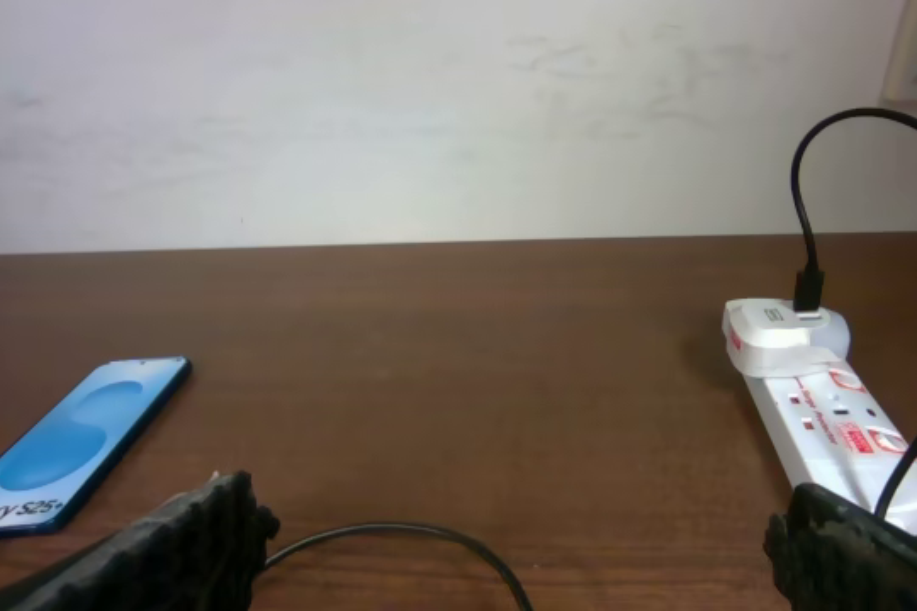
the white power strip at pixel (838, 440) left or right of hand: right
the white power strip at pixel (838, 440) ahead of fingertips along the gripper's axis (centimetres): 17.3
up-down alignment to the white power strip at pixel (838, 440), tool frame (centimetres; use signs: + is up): -12.3
